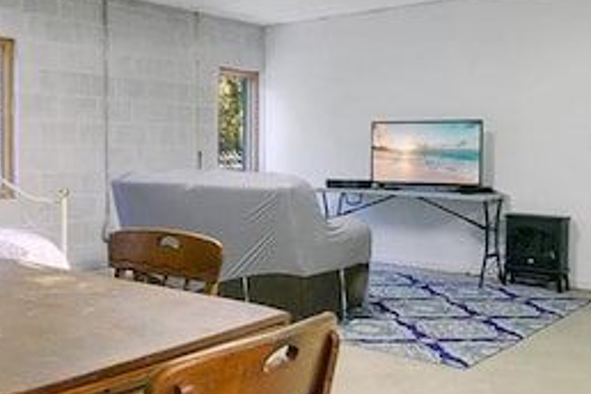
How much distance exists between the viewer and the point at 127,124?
6046 mm

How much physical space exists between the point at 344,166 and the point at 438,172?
1.05m

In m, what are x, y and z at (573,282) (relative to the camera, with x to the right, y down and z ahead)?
(2.13, 0.67, 6.24)

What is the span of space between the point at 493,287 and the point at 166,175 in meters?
2.87

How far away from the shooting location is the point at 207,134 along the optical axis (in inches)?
276

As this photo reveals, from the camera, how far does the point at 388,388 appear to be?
345 cm

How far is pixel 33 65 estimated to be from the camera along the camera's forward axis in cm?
515

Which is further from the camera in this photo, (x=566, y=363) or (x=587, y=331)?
(x=587, y=331)

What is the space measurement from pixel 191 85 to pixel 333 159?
1.66 meters

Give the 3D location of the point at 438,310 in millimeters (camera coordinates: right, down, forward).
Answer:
(919, 762, 5141)

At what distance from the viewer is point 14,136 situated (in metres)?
5.07

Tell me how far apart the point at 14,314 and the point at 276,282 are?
299 centimetres

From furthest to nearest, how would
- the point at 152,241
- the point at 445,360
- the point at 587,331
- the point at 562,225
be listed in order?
1. the point at 562,225
2. the point at 587,331
3. the point at 445,360
4. the point at 152,241

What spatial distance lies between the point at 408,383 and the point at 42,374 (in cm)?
270

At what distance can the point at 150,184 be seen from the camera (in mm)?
4616

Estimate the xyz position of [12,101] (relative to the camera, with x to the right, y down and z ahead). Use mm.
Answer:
(-2167, -727, 5054)

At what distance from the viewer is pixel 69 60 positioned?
545 centimetres

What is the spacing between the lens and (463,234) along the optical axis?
672cm

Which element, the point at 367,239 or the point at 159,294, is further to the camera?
the point at 367,239

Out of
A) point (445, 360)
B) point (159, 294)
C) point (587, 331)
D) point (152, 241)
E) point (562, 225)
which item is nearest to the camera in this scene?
point (159, 294)

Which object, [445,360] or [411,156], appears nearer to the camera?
[445,360]

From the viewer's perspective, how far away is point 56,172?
5385 mm

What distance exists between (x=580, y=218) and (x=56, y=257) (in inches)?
171
